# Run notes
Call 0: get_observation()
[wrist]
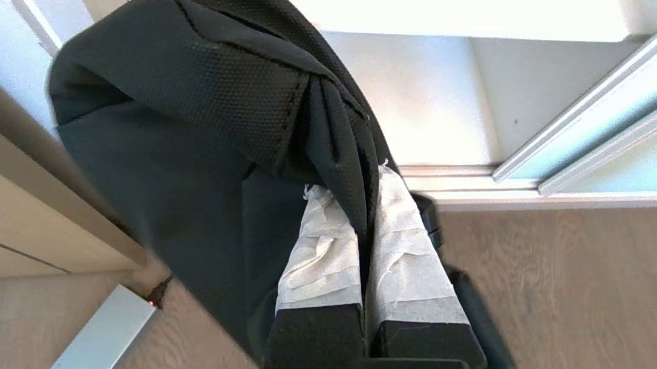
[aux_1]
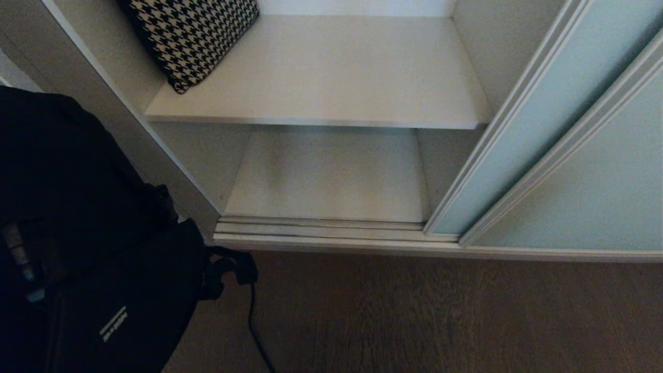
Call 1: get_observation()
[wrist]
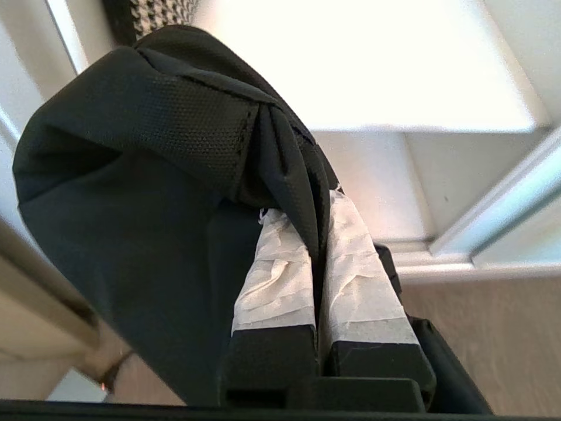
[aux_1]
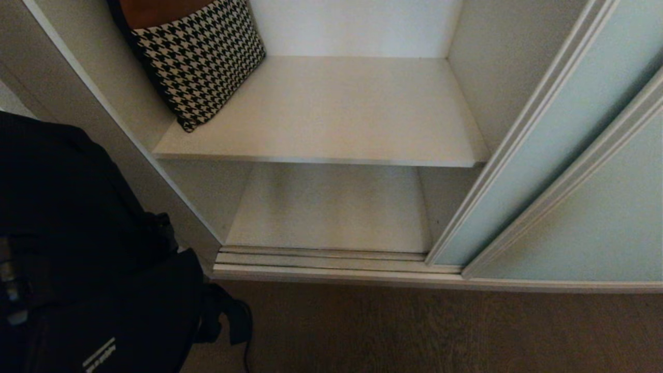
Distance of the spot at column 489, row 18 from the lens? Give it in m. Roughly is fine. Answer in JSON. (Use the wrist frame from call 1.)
{"answer_m": 0.86}
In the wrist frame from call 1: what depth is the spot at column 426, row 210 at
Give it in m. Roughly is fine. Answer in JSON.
{"answer_m": 1.15}
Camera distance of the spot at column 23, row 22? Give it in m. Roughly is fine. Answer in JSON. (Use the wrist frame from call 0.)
{"answer_m": 0.38}
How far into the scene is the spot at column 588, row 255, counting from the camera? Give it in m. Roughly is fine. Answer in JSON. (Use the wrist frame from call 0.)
{"answer_m": 1.08}
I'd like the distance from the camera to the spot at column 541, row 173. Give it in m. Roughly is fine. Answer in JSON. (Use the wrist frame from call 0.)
{"answer_m": 1.01}
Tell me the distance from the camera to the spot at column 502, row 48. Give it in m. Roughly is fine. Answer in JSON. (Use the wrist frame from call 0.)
{"answer_m": 1.06}
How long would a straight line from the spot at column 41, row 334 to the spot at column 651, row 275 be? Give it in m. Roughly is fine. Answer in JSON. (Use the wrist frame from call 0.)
{"answer_m": 1.53}
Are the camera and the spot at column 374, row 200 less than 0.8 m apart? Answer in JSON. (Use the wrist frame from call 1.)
{"answer": false}
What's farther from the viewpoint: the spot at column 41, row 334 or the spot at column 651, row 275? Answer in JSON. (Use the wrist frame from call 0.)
{"answer": "spot at column 651, row 275"}
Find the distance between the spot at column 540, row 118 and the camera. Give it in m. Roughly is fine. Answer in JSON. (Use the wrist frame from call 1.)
{"answer_m": 0.70}
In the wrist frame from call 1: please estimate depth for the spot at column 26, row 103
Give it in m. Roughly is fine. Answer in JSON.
{"answer_m": 0.40}
